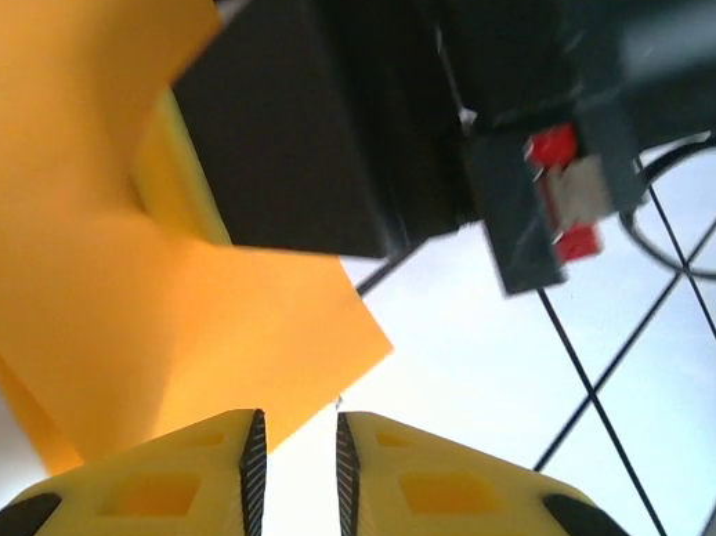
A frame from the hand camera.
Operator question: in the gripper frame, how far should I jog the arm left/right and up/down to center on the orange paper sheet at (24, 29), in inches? Move the gripper 3in left and 2in up.
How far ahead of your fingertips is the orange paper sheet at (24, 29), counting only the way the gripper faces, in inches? Around 3in forward.
